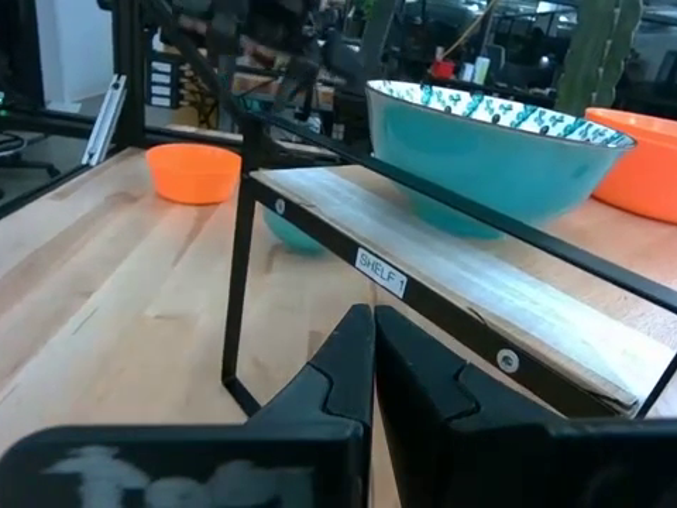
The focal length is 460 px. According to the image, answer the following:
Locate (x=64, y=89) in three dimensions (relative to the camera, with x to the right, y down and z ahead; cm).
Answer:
(-192.7, -115.4, 321.1)

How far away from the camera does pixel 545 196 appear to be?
0.193 m

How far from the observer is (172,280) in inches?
16.18

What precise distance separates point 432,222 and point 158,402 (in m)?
0.202

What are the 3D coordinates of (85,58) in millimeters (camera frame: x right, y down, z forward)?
(-1820, -1404, 3287)

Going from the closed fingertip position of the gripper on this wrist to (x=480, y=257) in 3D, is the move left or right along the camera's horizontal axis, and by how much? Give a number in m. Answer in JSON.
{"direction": "right", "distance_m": 0.049}

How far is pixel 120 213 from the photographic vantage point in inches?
20.24

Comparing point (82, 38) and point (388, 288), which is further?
point (82, 38)

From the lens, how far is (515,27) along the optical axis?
3.593 m

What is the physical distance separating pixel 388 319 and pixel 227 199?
0.529 meters

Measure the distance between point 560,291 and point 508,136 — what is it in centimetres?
6.4

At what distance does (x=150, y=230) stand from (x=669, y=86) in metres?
4.949

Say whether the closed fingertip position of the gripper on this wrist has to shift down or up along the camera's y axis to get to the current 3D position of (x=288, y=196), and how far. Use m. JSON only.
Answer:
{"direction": "up", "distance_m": 0.047}

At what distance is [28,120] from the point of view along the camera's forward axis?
740 mm

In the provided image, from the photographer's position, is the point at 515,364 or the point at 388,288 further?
the point at 388,288

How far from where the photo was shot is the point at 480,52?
3665 millimetres

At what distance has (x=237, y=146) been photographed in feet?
2.558

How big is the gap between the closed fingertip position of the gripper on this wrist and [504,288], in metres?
0.081

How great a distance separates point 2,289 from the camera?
0.360m

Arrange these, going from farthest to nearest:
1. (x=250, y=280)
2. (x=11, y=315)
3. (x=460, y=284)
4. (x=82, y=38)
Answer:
(x=82, y=38) > (x=250, y=280) > (x=11, y=315) > (x=460, y=284)

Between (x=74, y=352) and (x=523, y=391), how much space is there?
29.5cm

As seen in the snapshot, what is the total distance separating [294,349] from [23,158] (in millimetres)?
3085

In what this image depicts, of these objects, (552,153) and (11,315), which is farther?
(11,315)

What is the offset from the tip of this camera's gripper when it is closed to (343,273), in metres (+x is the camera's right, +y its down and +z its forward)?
(-0.006, 0.001, 0.362)

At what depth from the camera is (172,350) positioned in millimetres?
331

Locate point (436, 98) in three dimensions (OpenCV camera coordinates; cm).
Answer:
(5.4, -8.6, 25.5)

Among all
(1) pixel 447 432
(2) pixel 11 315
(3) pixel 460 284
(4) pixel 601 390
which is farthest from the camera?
(2) pixel 11 315
